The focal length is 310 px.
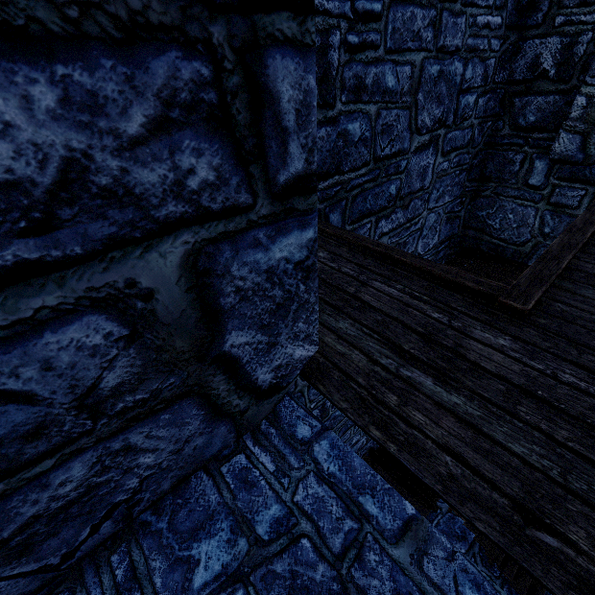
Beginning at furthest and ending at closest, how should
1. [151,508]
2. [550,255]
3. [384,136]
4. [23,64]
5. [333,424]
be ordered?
[333,424], [384,136], [550,255], [151,508], [23,64]

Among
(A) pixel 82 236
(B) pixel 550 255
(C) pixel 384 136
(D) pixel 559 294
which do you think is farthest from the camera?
(C) pixel 384 136

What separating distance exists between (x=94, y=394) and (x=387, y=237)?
443 cm

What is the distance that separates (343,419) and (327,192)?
196 inches

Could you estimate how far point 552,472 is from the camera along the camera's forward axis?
1.22 meters

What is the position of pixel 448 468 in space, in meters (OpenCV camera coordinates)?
(0.61, 0.70, 1.25)

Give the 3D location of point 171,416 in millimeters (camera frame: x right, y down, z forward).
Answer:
(-431, 408, 1050)

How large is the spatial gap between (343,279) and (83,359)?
73.6 inches

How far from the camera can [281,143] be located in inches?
35.1

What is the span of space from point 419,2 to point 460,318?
3380 millimetres

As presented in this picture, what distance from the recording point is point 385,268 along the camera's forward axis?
2505 mm

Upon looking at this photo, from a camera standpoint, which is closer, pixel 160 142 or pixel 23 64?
pixel 23 64

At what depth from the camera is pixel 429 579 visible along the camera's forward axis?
0.99m

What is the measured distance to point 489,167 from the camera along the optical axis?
5611mm

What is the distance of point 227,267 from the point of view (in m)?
0.95

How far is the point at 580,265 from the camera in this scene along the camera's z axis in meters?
2.43

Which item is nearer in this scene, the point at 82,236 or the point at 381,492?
the point at 82,236

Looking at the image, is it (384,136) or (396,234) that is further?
(396,234)

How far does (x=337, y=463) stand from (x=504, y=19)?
20.2 feet

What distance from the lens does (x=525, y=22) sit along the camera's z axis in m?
4.48

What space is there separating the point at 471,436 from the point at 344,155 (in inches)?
116

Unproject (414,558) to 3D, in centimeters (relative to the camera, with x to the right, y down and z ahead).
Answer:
(39, 88, 104)

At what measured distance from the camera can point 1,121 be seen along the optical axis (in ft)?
1.69
